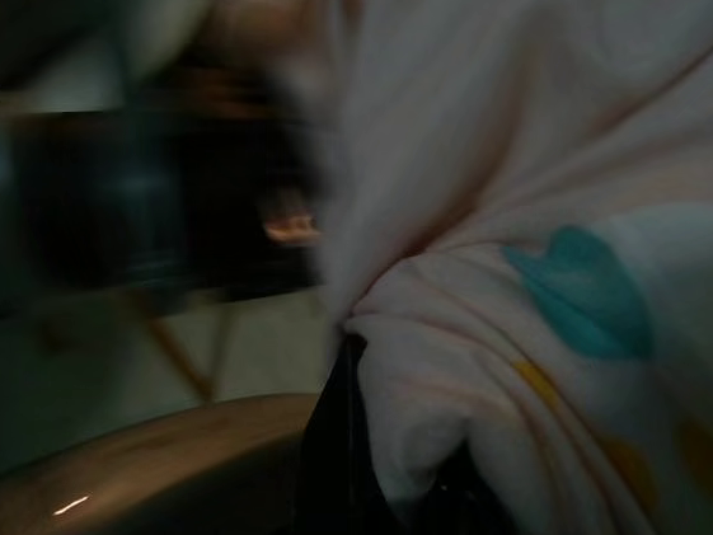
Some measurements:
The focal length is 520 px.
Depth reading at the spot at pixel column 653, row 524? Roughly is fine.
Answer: The camera is 6 cm from the spot at pixel column 653, row 524.
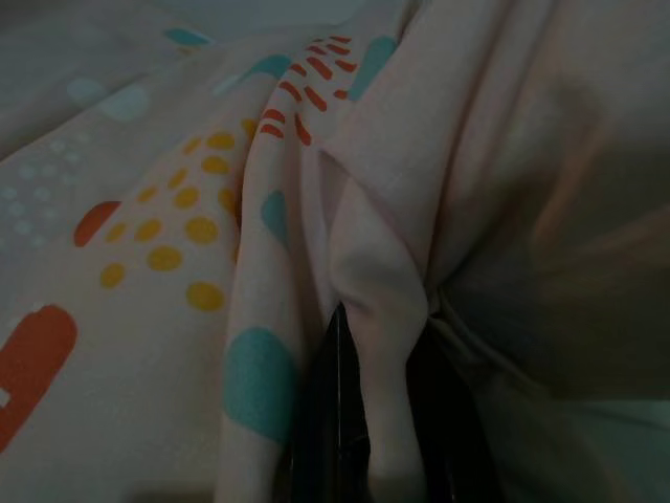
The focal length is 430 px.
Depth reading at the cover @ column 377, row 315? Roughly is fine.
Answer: The camera is 7 cm from the cover @ column 377, row 315.
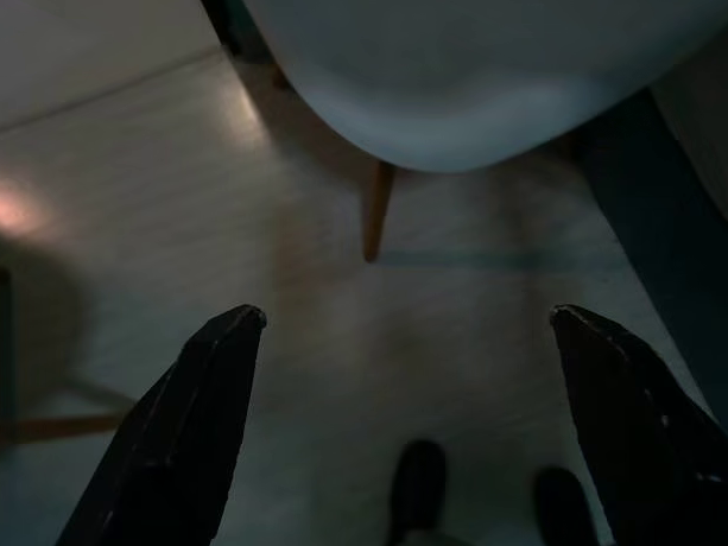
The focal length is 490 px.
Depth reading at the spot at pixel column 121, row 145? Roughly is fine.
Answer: The camera is 91 cm from the spot at pixel column 121, row 145.
